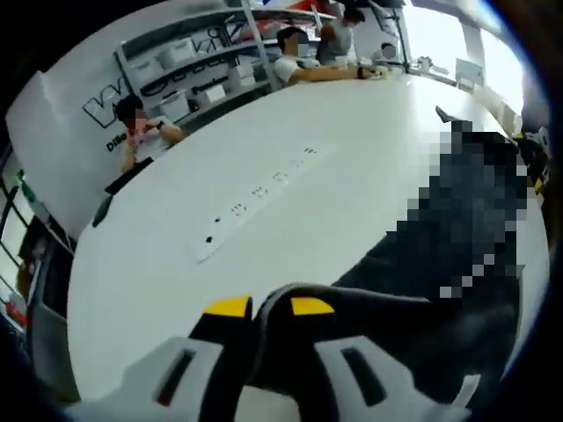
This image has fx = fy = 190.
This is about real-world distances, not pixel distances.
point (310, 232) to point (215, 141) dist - 44 centimeters
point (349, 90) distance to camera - 60 centimeters
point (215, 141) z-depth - 50 centimeters
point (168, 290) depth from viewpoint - 19 centimeters
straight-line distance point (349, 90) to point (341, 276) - 76 centimeters
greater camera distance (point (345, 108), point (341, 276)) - Point (345, 108)
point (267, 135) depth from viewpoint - 42 centimeters
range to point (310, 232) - 20 centimeters
